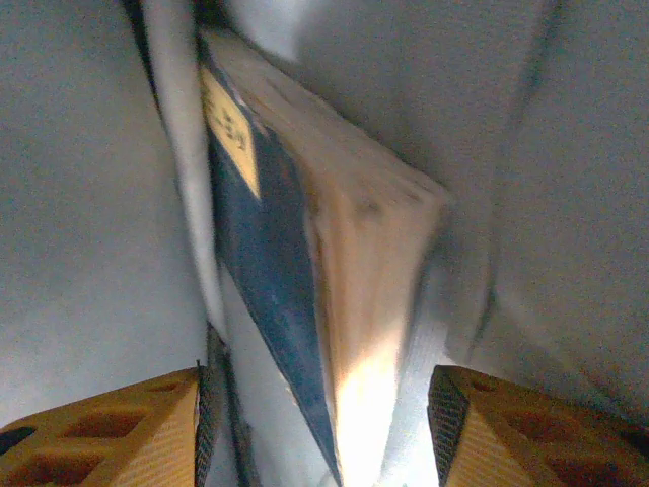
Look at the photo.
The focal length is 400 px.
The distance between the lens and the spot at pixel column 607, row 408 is 7.3 centimeters.
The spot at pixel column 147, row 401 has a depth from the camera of 7.3 centimeters.
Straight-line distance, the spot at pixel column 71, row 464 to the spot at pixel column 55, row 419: 1.0 centimeters.
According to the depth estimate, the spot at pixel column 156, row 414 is 6.8 centimeters from the camera.
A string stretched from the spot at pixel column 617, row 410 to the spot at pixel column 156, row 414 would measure 8.2 centimeters.
